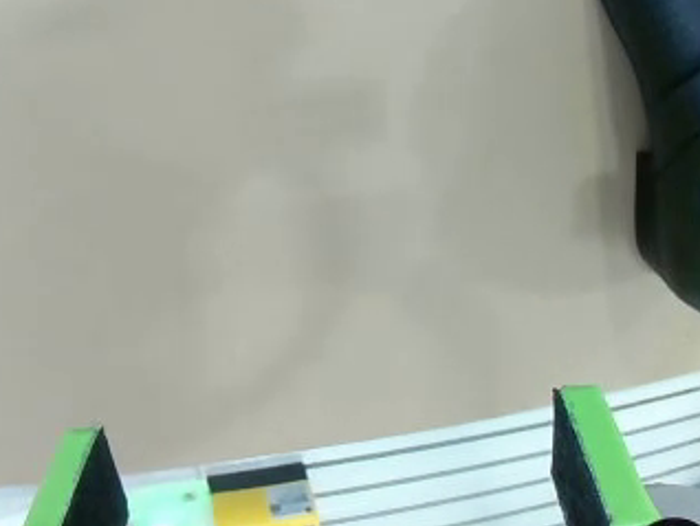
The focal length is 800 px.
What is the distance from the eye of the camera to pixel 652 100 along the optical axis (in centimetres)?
33.0

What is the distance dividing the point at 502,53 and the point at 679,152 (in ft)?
0.30

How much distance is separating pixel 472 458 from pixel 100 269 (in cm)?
37.8

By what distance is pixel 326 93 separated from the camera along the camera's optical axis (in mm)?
335

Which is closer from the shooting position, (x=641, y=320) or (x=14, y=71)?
(x=14, y=71)

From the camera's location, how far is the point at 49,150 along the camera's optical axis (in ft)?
1.04

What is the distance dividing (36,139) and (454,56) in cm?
18.4

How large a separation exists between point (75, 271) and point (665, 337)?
32.1 cm

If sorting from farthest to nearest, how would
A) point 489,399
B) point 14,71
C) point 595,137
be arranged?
1. point 489,399
2. point 595,137
3. point 14,71

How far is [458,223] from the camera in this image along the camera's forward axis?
37.6 cm

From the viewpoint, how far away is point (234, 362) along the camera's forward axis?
37.8 cm

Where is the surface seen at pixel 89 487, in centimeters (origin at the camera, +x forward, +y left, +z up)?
(12.2, 4.2, -3.7)

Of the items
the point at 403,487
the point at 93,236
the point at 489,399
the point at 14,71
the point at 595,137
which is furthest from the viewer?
the point at 403,487

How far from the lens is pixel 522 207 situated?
38.0 cm

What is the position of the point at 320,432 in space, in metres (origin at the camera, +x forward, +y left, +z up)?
(0.407, 0.015, -0.088)

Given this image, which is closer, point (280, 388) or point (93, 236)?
point (93, 236)

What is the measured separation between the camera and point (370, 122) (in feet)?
1.13

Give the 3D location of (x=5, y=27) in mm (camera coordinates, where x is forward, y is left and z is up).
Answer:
(292, 139, 94)

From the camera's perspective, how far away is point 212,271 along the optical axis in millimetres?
357

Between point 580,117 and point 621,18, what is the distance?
0.06 metres

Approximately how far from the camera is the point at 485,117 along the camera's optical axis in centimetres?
35.7

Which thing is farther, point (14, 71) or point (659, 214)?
point (659, 214)

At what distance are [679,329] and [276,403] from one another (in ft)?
0.77
